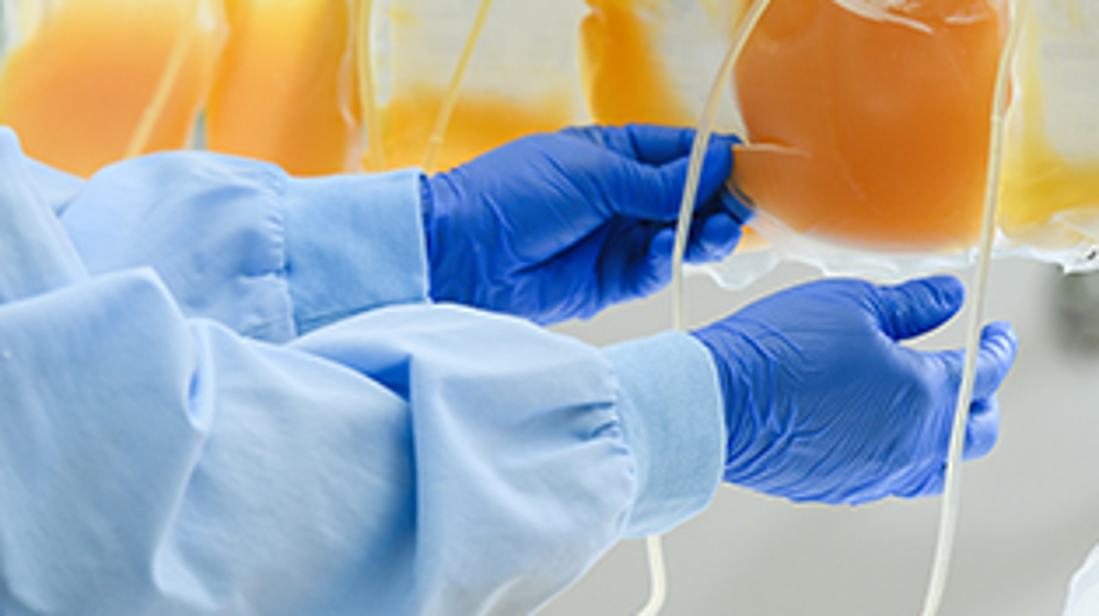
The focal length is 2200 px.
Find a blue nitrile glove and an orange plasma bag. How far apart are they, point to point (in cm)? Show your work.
Blue nitrile glove: pixel (848, 390), depth: about 87.8 cm
Orange plasma bag: pixel (876, 1), depth: about 86.6 cm
Gap across the image: about 15.4 cm
Depth gap = 87.8 - 86.6 = 1.2 cm
Distance = sqrt(gap across the image^2 + depth gap^2) = sqrt(15.4^2 + 1.2^2) = 15.4 cm
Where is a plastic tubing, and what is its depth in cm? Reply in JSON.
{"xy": [992, 197], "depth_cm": 84.6}
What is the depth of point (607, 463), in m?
0.779
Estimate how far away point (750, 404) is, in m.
0.857
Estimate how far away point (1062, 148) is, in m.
0.873
